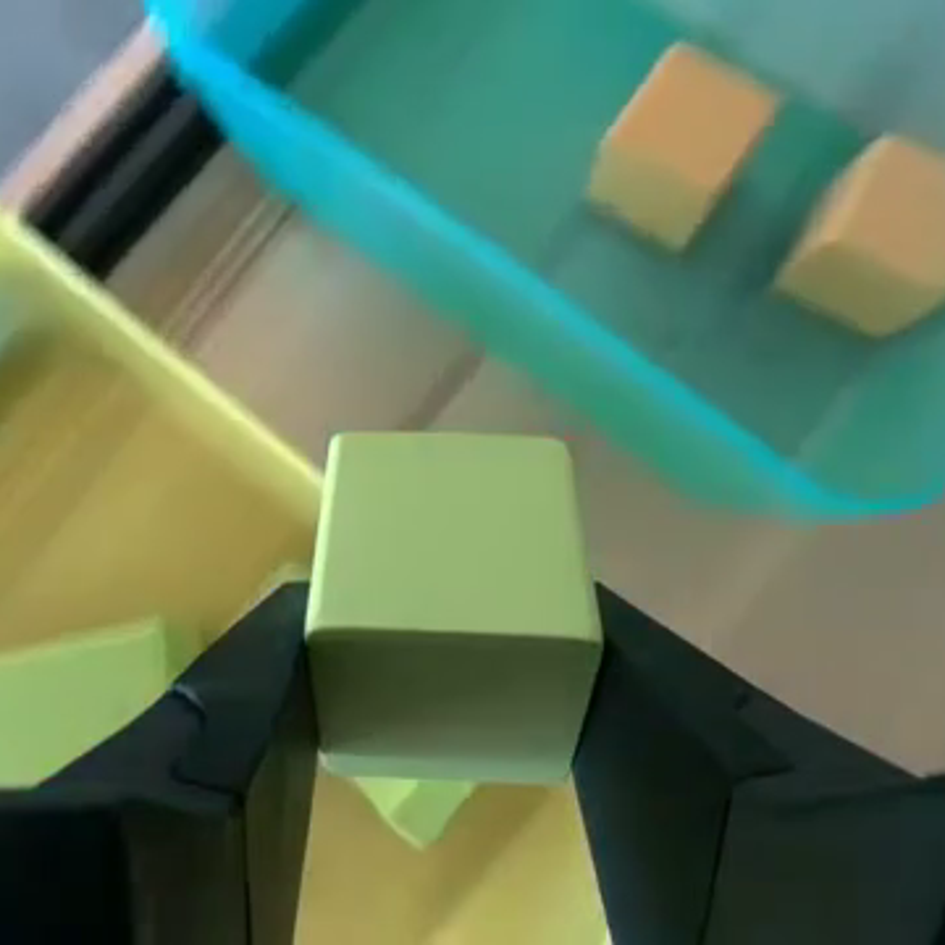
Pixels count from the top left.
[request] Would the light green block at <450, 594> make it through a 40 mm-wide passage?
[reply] Yep
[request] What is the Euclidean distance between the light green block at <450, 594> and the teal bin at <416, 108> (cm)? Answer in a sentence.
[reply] The real-world distance between the light green block at <450, 594> and the teal bin at <416, 108> is approximately 18.4 cm.
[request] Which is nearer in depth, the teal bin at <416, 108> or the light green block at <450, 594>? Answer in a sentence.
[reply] In the comparison between the teal bin at <416, 108> and the light green block at <450, 594>, the closer to the camera is the light green block.
